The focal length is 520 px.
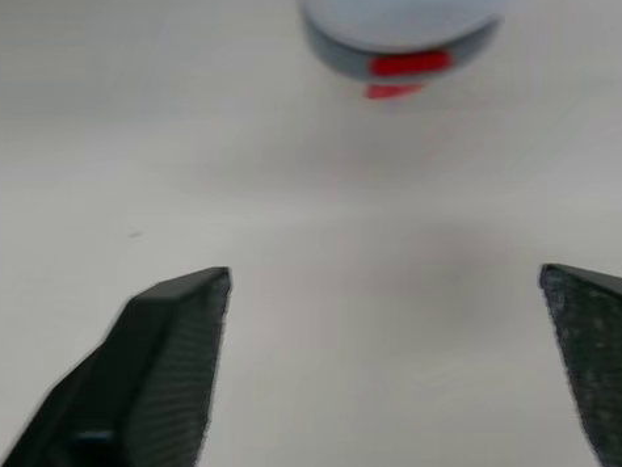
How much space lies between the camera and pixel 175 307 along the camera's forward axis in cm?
7.4

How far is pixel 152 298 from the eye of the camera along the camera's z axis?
0.077 meters

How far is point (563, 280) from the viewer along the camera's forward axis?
0.092m

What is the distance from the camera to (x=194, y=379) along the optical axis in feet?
0.257

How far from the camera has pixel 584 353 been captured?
0.083m
